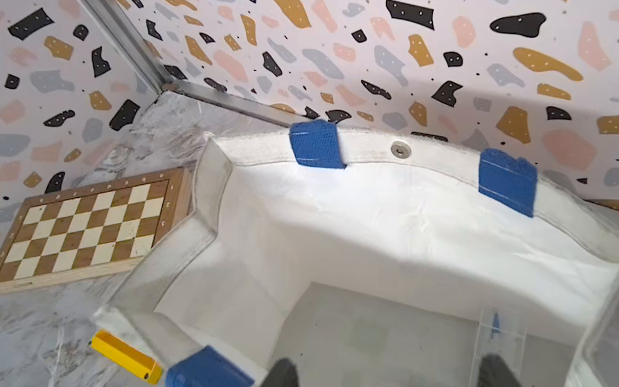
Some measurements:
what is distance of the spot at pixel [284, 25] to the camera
Depth: 52.6 centimetres.
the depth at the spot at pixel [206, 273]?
Approximately 33.1 centimetres.
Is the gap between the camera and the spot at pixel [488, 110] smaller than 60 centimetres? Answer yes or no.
yes
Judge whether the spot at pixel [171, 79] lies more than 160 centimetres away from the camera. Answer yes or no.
no
